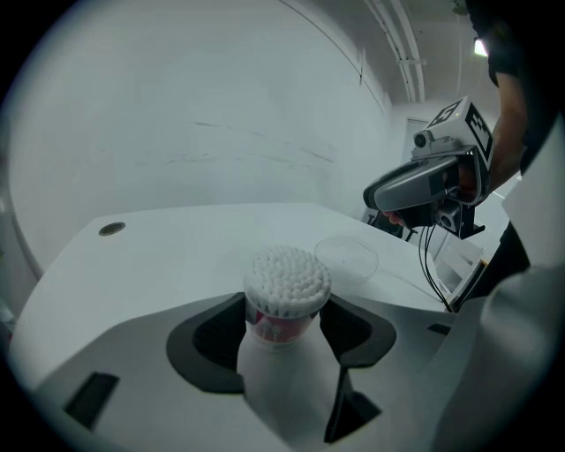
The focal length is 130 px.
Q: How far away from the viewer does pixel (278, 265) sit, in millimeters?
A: around 70 millimeters
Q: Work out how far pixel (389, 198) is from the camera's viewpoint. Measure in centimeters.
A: around 9.8 centimeters
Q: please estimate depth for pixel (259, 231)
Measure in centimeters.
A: around 31.5 centimeters
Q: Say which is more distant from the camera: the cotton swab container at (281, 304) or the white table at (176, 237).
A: the white table
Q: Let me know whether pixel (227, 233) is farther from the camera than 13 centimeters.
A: yep
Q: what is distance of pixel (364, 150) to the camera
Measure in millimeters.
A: around 1238 millimeters
